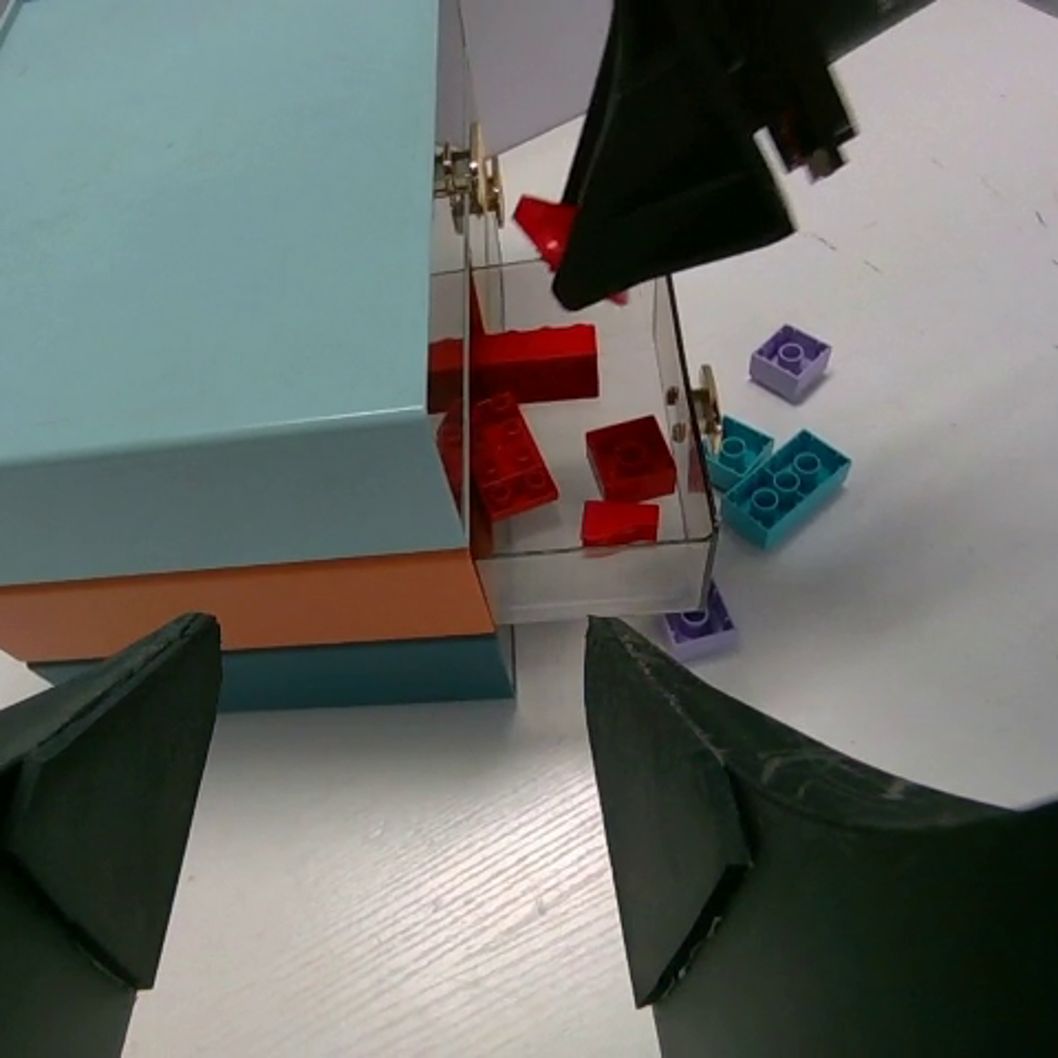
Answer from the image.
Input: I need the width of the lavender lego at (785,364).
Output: 3.6 centimeters
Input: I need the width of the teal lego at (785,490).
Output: 3.7 centimeters
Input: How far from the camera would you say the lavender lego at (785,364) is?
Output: 49.8 centimeters
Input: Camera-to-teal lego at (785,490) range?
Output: 46.5 centimeters
